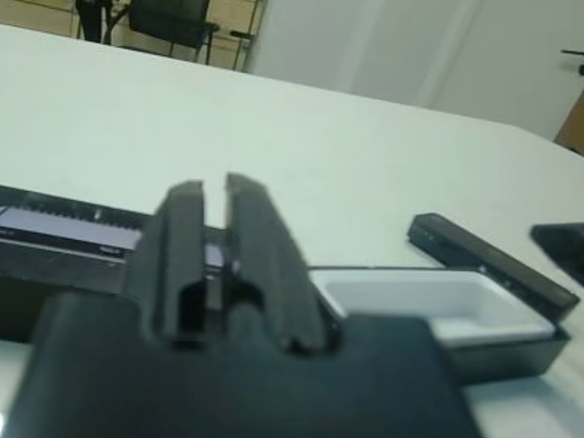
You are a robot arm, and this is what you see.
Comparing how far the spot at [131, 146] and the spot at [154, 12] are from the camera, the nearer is the spot at [131, 146].
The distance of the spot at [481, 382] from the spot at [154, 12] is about 230.8 centimetres.
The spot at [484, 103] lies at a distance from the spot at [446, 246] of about 258.0 centimetres.
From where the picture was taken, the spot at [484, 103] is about 259.4 centimetres away.
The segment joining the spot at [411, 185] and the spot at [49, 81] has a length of 33.5 centimetres.
